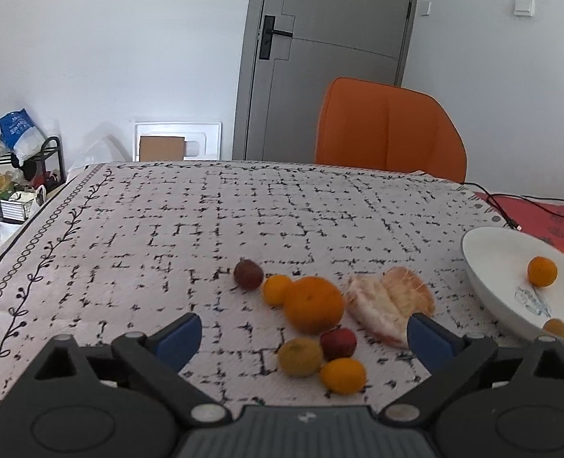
the table at pixel (265,217) distance from lens:
36.9 cm
the surface at (157,154) distance from lens:
160.1 cm
the grey door at pixel (332,30) distance from lens:
147.0 cm
the patterned cloth at pixel (154,230) distance from lens:
32.4 cm
the surface at (219,354) distance from lens:
20.7 cm
the surface at (266,182) distance from lens:
47.4 cm
the surface at (332,100) depth value:
73.3 cm
depth of the surface at (251,18):
138.3 cm
